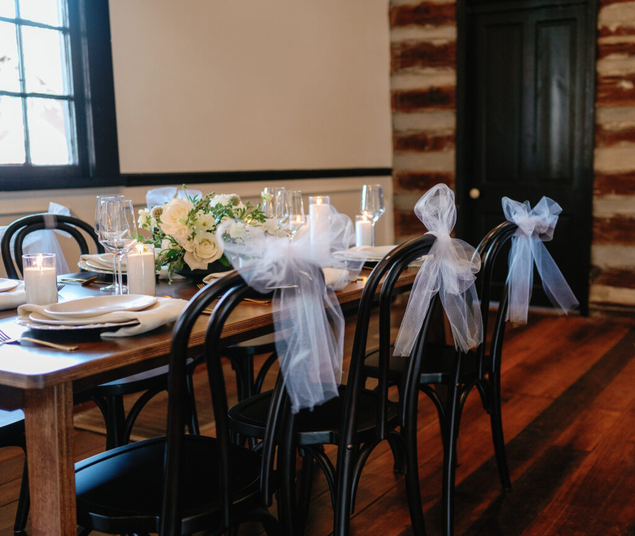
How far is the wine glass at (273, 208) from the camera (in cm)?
203.1
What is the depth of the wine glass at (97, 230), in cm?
177.2
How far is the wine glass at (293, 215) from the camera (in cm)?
207.8
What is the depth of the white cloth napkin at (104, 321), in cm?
139.5
